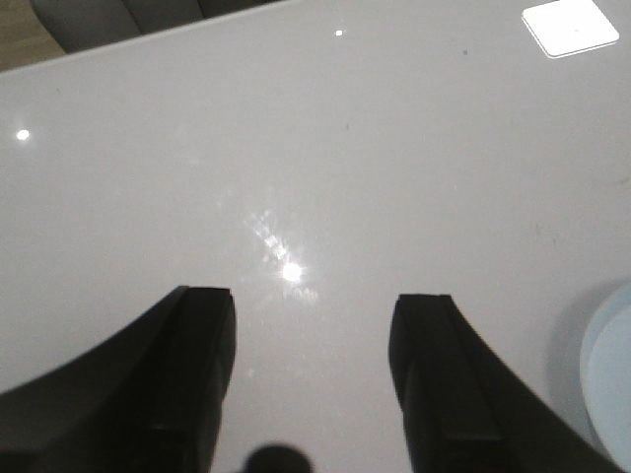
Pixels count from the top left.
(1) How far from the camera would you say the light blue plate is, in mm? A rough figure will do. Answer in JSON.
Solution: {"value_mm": 352}
